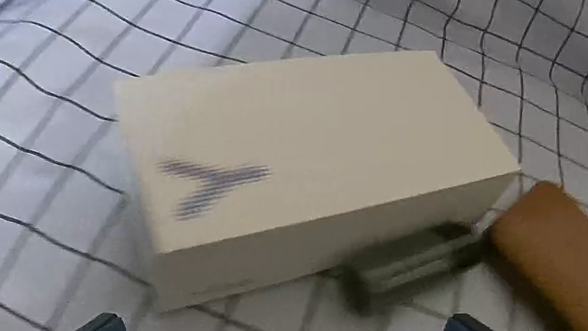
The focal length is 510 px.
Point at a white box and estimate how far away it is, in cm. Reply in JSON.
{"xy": [269, 170], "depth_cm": 20.0}
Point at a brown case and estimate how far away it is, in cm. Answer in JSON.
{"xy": [545, 238], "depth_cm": 25.2}
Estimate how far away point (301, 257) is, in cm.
21.3
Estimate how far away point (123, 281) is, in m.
0.22
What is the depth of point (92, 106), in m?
0.27
